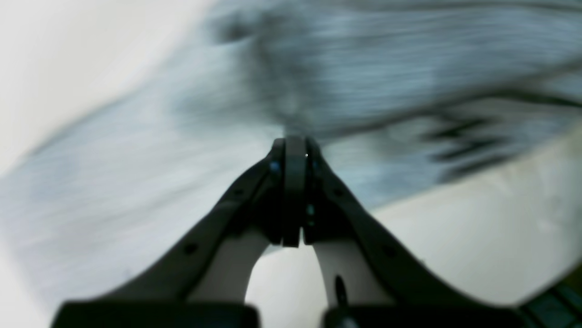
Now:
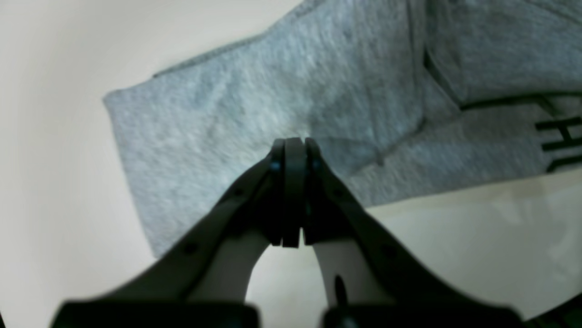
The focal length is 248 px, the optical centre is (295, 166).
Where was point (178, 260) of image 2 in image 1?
on the gripper
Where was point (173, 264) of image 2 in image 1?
on the gripper
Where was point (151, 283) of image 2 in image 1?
on the gripper
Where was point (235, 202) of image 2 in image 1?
on the gripper
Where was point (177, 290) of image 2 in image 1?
on the gripper
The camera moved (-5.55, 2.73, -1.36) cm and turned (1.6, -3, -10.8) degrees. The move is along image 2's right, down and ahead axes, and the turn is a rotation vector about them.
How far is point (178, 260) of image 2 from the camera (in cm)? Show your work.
Match in image 1: it moves with the camera, so can't triangulate
Depth by eye ≈ 5.9 cm
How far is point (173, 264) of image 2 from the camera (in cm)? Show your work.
Match in image 1: it moves with the camera, so can't triangulate
Depth by eye ≈ 5.8 cm
